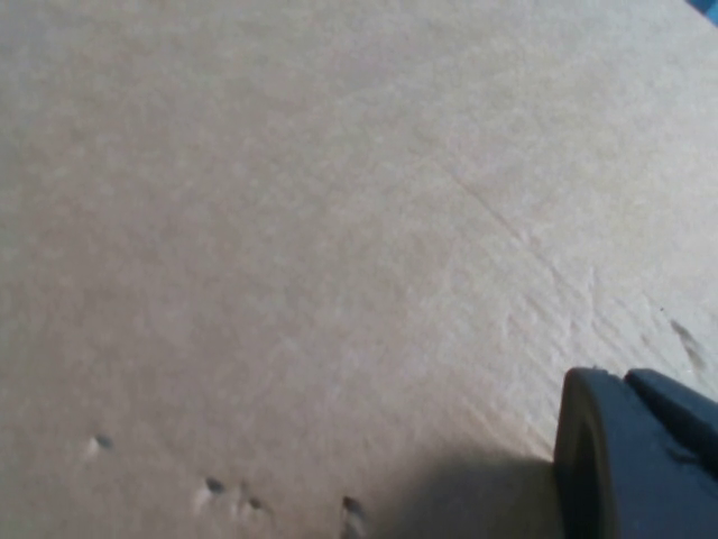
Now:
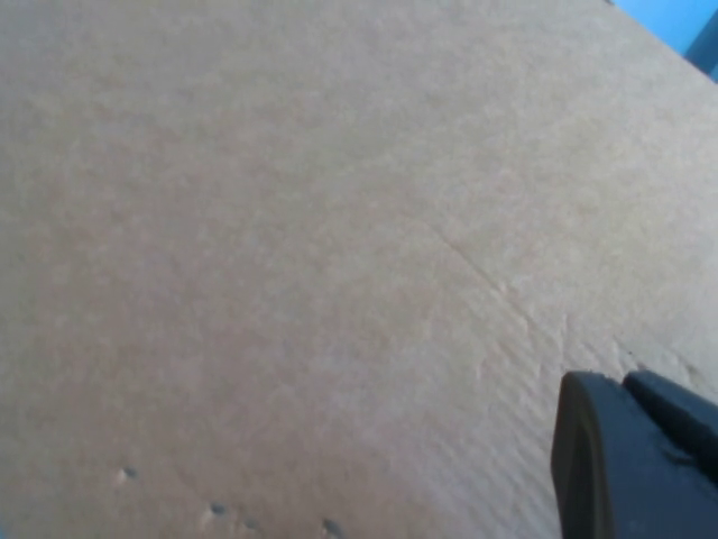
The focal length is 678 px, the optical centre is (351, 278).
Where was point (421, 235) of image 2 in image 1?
[433, 174]
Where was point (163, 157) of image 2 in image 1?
[132, 71]
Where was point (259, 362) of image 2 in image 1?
[257, 311]
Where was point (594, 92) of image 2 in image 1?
[602, 34]
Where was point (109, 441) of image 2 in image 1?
[76, 405]
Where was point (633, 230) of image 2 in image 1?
[653, 179]
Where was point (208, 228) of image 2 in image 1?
[189, 155]
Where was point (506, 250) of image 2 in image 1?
[525, 195]
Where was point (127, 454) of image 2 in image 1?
[99, 420]
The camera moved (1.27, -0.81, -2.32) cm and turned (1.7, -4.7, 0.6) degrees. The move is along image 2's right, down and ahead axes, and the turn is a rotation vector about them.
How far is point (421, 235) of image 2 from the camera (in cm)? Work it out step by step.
Same point in image 1: (433, 174)
Lens distortion: small
Without the rotation = (433, 174) rotated by (-1.7, 4.7, -0.6) degrees = (489, 192)
Shift in x = 489 − 421 = 68 px
Pixels from centre = 489 − 351 = 138 px
Depth = (focal length × move right − pixels from centre × move ahead) ÷ shift = (678 × 1.27 − 138 × (-2.32)) ÷ 68 = (861.06 − (-320.16)) ÷ 68 = 1181.22 ÷ 68 = 17.4 cm
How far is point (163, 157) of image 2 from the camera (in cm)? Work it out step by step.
Same point in image 1: (132, 71)
Lens distortion: small
Without the rotation = (132, 71) rotated by (-1.7, 4.7, -0.6) degrees = (192, 99)
Shift in y = 99 − 157 = -58 px
Pixels from centre = 99 − 278 = -179 px
Depth = (focal length × move down − pixels from centre × move ahead) ÷ shift = (678 × (-0.81) − (-179) × (-2.32)) ÷ (-58) = (-549.18 − 415.28) ÷ (-58) = -964.46 ÷ (-58) = 16.6 cm
